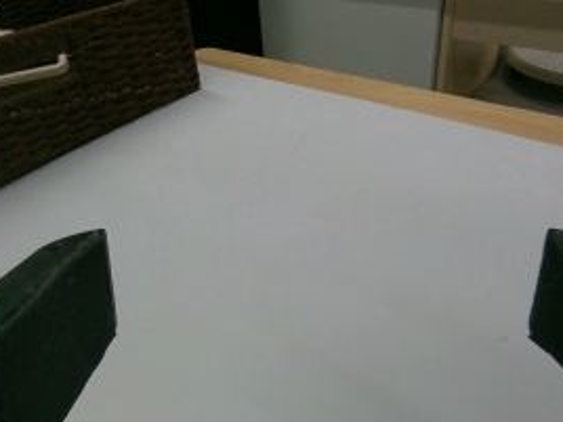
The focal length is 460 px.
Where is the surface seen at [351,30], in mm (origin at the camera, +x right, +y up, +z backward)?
(242, 621, -1578)

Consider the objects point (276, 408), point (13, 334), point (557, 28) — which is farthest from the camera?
point (557, 28)

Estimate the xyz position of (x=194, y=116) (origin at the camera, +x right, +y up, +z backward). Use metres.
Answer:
(-0.097, 0.104, -0.507)

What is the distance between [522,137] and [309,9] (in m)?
1.380

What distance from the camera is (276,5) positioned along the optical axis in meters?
1.678

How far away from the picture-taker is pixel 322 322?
269mm

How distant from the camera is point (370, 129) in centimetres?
44.4

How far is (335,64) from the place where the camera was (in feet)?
5.512

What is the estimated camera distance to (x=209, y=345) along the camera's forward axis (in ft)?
0.868

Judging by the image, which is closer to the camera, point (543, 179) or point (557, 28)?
point (543, 179)

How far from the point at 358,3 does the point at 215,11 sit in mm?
473

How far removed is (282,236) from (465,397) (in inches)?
6.31

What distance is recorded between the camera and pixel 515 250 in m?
0.298

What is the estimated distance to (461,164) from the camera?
382 mm

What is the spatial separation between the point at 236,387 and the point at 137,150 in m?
0.294

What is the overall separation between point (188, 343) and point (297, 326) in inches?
2.56

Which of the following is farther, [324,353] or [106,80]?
[106,80]

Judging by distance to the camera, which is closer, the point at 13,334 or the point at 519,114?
the point at 13,334

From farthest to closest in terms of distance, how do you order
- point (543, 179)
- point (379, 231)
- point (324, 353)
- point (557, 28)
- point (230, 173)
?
point (557, 28), point (230, 173), point (543, 179), point (379, 231), point (324, 353)

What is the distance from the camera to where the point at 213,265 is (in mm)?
317

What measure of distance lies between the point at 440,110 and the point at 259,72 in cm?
25.2

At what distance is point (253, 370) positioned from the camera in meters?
0.248

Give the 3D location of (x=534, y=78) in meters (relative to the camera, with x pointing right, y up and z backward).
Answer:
(1.016, 0.531, -1.834)
